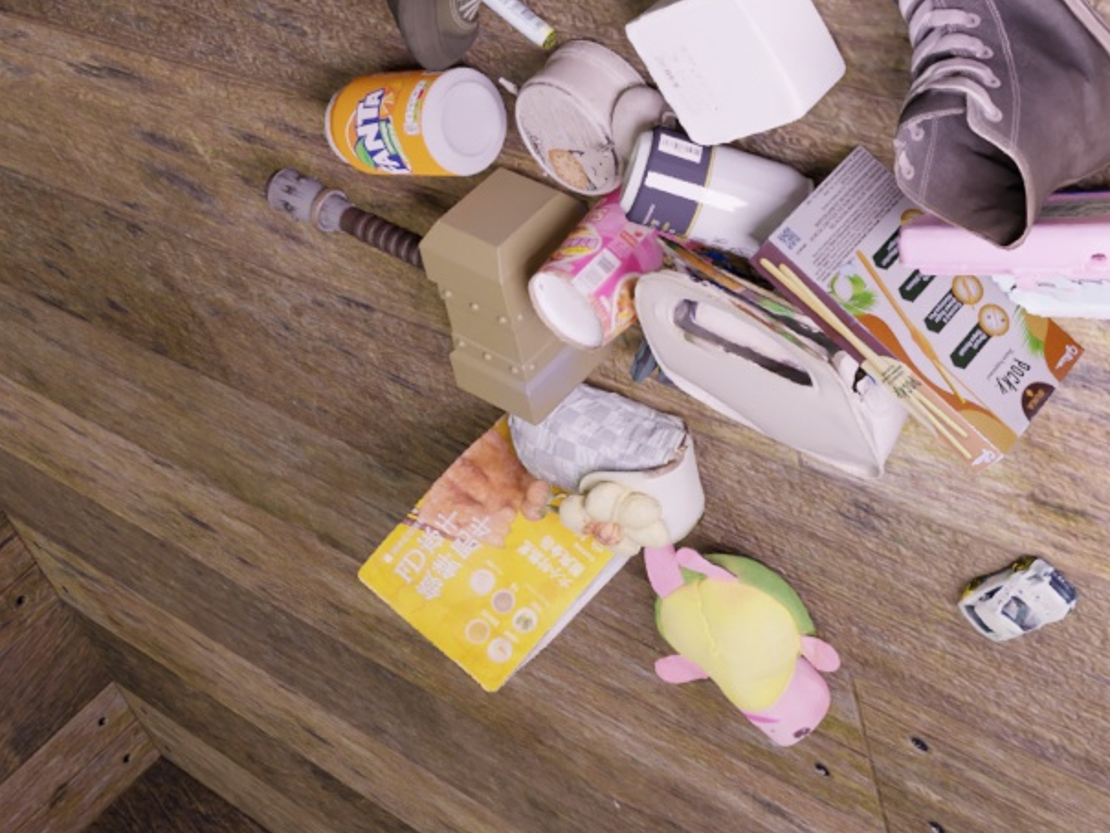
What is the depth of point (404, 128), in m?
1.244
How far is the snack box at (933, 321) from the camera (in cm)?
101.9
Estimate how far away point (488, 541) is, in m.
1.432
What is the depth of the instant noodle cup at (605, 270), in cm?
120.1
